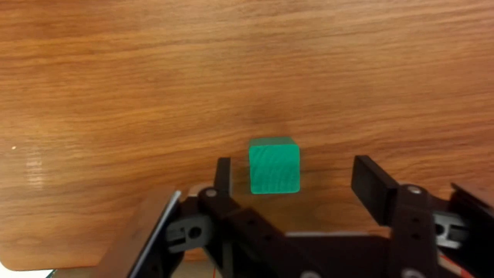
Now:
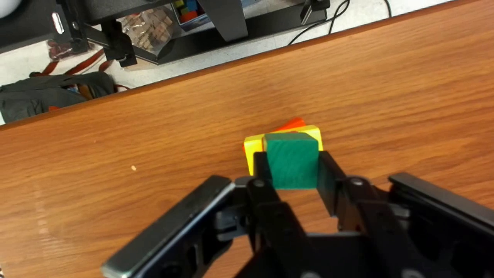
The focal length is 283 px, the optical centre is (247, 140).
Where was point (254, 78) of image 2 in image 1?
out of view
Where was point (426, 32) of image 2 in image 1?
out of view
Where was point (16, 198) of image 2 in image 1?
out of view
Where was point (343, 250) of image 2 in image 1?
on the gripper
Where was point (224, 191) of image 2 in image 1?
on the gripper
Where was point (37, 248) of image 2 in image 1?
out of view
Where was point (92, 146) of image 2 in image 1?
out of view
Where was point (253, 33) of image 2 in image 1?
out of view
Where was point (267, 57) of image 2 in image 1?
out of view
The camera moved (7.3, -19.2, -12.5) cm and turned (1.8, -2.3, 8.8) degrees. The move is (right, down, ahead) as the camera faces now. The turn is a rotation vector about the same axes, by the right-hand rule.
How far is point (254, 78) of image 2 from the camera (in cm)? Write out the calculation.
Same point in image 1: out of view, so can't triangulate
Depth ~ 28.0 cm
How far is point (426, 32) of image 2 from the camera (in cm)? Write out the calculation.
Same point in image 1: out of view, so can't triangulate
Depth ~ 26.3 cm
